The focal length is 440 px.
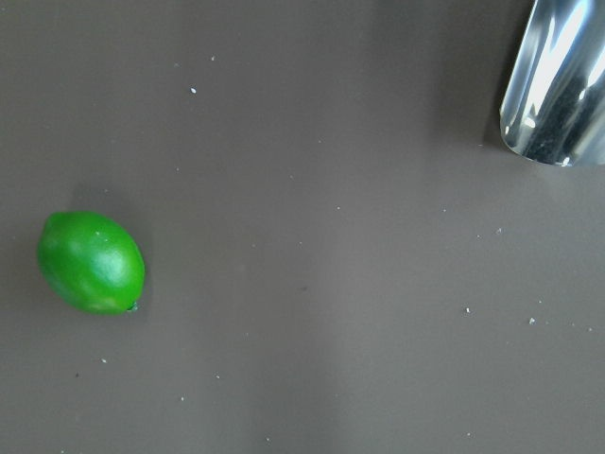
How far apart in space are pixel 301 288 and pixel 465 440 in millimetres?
152

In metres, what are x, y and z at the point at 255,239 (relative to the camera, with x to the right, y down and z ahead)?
(-0.032, 0.009, 0.289)

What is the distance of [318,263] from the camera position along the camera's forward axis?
0.942 feet

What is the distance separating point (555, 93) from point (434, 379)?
0.624 feet

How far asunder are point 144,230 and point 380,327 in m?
0.17

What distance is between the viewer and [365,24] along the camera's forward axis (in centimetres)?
26.3

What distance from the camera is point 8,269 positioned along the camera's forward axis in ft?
1.02

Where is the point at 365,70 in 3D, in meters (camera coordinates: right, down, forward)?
(0.038, -0.095, 0.267)

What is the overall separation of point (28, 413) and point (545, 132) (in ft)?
1.32

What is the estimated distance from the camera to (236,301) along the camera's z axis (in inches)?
11.69

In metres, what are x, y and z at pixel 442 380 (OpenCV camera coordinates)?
(0.092, 0.103, 0.291)

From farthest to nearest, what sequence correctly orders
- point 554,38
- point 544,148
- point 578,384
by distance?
1. point 578,384
2. point 544,148
3. point 554,38

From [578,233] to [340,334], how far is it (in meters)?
0.16

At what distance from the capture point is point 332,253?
285mm

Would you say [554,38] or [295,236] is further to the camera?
[295,236]

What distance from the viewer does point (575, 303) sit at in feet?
0.90

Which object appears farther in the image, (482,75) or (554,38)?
(482,75)

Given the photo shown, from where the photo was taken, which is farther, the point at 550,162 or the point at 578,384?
the point at 578,384

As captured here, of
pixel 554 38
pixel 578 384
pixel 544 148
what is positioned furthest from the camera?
pixel 578 384

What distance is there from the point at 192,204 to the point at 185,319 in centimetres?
8.0

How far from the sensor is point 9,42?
0.940ft

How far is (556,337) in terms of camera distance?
0.915ft

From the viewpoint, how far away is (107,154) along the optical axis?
0.955 ft
